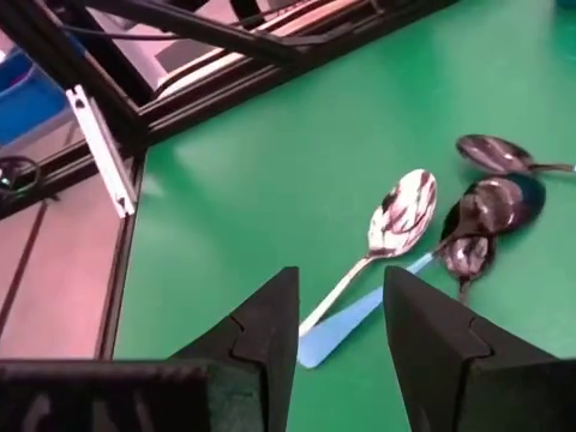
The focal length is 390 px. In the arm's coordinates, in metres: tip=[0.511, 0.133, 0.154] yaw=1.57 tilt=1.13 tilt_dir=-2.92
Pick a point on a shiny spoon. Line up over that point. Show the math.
Shiny spoon: pixel (400, 216)
Where the gripper would land: (437, 415)
Error right in the picture: about 0.007 m (measured in the arm's xy plane; from this camera angle, the point appears left of the landing spot)
Error up in the picture: about 0.116 m
Picture right, in the arm's axes = (cos(yaw), sin(yaw)) = (cos(1.57), sin(1.57)) = (0.001, 1.000)
Picture up, in the arm's axes = (-sin(yaw), cos(yaw)) = (-1.000, 0.001)
Move = error right * picture right + error up * picture up = 0.007 * (0.001, 1.000) + 0.116 * (-1.000, 0.001) = (-0.116, 0.007) m
New position = tip + move = (0.511, 0.133) + (-0.116, 0.007) = (0.395, 0.140) m
Length of the move = sqrt((-0.116)^2 + 0.007^2) = 0.116 m
Lined up before moving (within 0.02 m)? 0.116 >= 0.02, so no
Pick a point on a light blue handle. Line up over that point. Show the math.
Light blue handle: pixel (347, 324)
Where the gripper would land: (437, 415)
Error right in the picture: about -0.042 m
Error up in the picture: about 0.055 m
Picture right, in the arm's axes = (cos(yaw), sin(yaw)) = (cos(1.57), sin(1.57)) = (0.001, 1.000)
Picture up, in the arm's axes = (-sin(yaw), cos(yaw)) = (-1.000, 0.001)
Move = error right * picture right + error up * picture up = -0.042 * (0.001, 1.000) + 0.055 * (-1.000, 0.001) = (-0.055, -0.042) m
New position = tip + move = (0.511, 0.133) + (-0.055, -0.042) = (0.456, 0.091) m
Length of the move = sqrt((-0.055)^2 + (-0.042)^2) = 0.069 m
Lined up before moving (within 0.02 m)? 0.069 >= 0.02, so no
